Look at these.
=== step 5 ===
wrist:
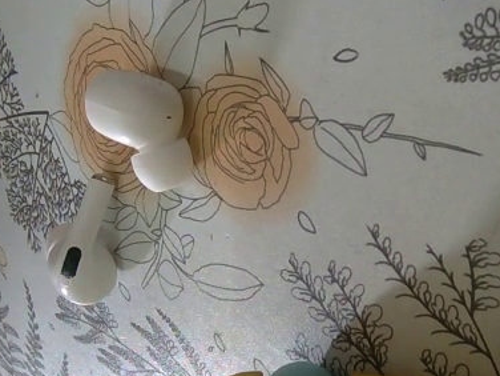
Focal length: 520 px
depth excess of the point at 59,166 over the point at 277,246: 4.9 cm
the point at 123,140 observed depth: 10.5 cm
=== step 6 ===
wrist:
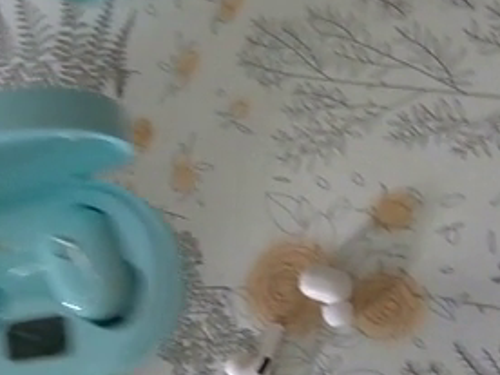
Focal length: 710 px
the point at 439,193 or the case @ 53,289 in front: the case @ 53,289
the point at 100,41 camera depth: 39.1 cm
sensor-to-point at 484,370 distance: 26.3 cm
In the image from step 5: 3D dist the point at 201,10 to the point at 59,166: 7.0 cm
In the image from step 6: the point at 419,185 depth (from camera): 29.2 cm
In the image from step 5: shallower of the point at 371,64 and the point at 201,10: the point at 371,64
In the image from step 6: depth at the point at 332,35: 32.7 cm
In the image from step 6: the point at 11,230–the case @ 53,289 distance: 1.6 cm
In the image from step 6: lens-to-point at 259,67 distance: 34.0 cm
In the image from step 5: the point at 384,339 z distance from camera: 8.7 cm
